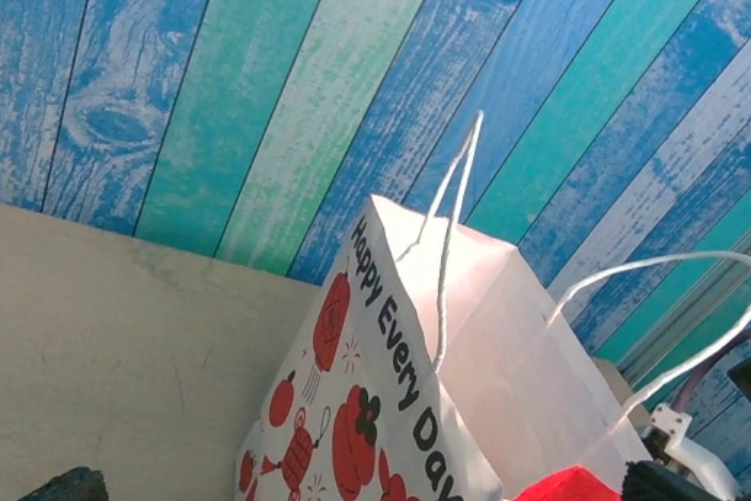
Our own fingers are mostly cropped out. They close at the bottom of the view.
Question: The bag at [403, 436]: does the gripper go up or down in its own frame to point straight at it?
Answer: Move down.

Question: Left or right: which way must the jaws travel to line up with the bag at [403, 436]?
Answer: Right, no doubt.

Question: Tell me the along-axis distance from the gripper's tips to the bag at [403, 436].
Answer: Still 11.7 centimetres.

